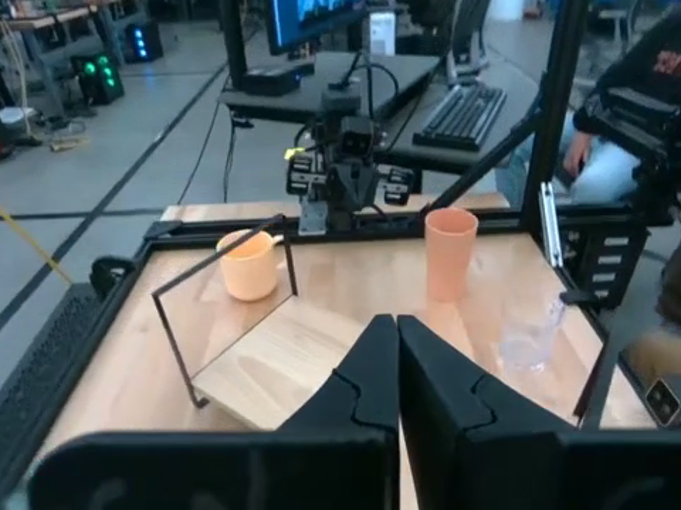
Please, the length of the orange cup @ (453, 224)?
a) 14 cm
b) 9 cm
a
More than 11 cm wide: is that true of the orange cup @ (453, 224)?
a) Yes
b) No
b
